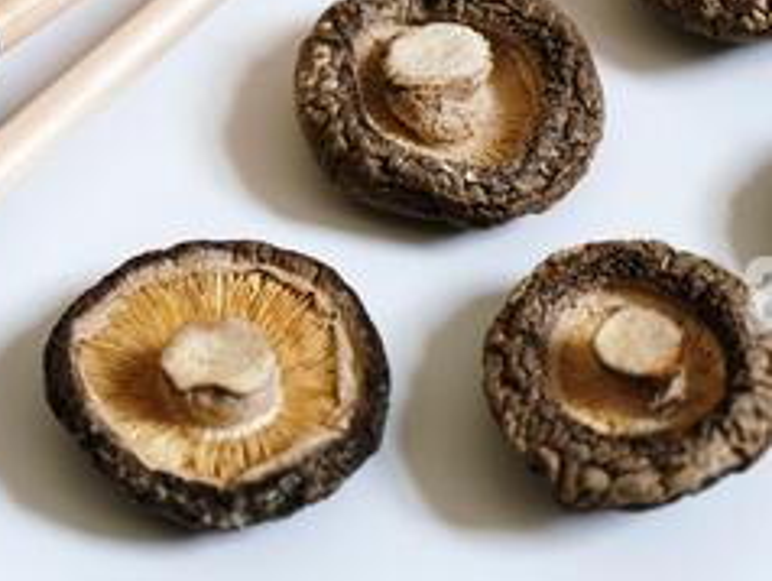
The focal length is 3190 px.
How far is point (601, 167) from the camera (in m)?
0.454
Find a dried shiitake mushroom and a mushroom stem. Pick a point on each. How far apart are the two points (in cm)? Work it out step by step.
Dried shiitake mushroom: at (222, 381), depth ≈ 40.4 cm
Mushroom stem: at (222, 374), depth ≈ 40.5 cm
Gap across the image ≈ 0.1 cm
Depth gap = 40.5 − 40.4 = 0.1 cm
Distance = √(gap across the image² + depth gap²) = √(0.1² + 0.1²) = 0.1 cm
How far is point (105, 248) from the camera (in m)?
0.447
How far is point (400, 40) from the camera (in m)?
0.453
